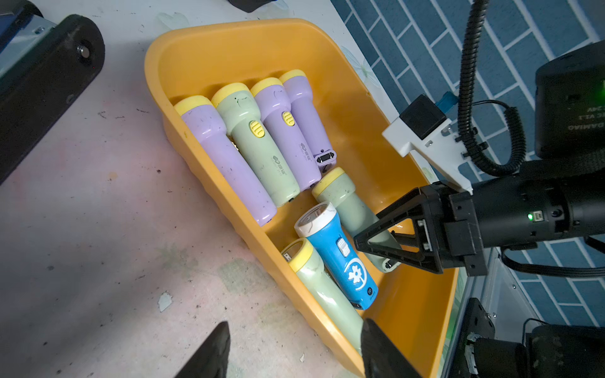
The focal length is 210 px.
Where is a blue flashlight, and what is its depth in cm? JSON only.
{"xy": [318, 225], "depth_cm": 21.0}
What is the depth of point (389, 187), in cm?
32.3
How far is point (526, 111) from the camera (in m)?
0.403
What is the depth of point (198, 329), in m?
0.174
